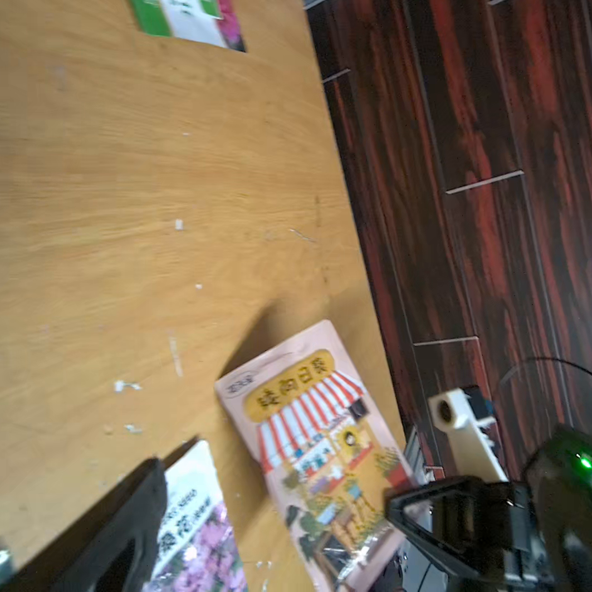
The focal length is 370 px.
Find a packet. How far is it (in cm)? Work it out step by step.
Location: (309, 423)
Opposite edges: (269, 493), (389, 432)
Apparent size = √((389 - 269)² + (493 - 432)²) = 135 px
Physical size ≈ 11.2 cm
Distance from the camera = focal length · physical size / apparent size = 370 · 11.2 / 135 = 30.7 cm
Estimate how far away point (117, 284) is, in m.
0.227
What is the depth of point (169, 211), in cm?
27.2
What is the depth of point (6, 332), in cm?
17.4
